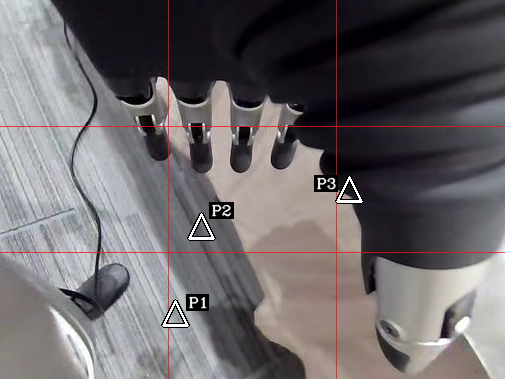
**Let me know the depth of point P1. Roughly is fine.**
23 inches

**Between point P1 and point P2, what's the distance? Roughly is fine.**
8 inches

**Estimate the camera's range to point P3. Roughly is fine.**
3 inches

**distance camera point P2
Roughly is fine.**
26 inches

